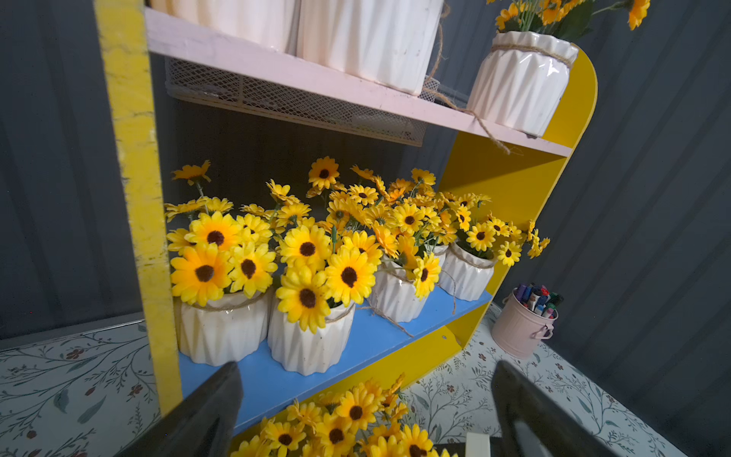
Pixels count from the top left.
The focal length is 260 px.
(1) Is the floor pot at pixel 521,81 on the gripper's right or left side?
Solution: right
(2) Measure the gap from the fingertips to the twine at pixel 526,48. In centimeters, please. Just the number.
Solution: 30.9
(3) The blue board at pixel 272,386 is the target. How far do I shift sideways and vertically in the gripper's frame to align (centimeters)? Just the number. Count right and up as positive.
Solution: -9.1, -15.5
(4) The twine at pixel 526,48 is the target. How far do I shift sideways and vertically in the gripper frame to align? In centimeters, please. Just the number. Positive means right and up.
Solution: 15.8, 12.2
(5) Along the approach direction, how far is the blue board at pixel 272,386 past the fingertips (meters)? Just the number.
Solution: 0.096
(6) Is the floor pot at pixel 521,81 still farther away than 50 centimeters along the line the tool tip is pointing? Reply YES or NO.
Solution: NO
